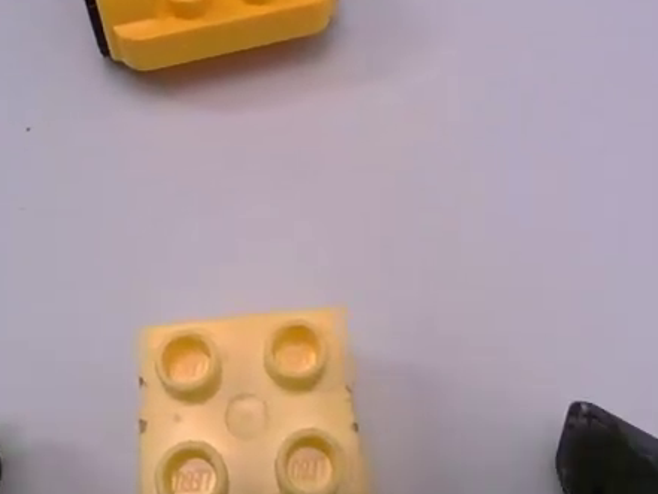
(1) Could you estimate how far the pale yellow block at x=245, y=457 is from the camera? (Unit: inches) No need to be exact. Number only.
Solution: 3
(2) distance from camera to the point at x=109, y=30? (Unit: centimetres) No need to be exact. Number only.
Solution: 12
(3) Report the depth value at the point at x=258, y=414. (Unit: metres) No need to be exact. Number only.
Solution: 0.08
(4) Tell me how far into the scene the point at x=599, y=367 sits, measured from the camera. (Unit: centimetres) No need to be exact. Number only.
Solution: 11
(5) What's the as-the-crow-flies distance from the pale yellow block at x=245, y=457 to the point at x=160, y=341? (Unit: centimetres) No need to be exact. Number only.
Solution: 2
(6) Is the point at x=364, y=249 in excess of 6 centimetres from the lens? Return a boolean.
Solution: True
